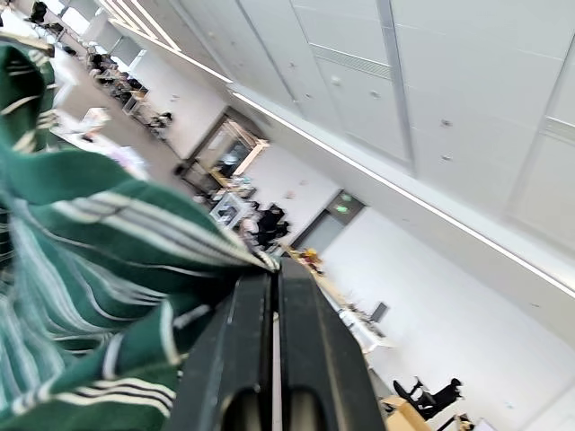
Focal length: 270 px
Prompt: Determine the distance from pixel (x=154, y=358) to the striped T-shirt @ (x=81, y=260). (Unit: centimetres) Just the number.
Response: 4.3

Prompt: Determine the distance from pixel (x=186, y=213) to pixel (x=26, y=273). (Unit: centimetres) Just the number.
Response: 10.5

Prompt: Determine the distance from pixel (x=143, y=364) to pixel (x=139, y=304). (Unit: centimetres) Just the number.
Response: 1.8

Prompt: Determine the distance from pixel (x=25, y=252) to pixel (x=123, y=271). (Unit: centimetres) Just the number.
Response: 7.5

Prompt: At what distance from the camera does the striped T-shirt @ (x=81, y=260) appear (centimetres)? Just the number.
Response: 9.4

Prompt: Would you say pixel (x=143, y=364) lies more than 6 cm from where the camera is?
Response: yes

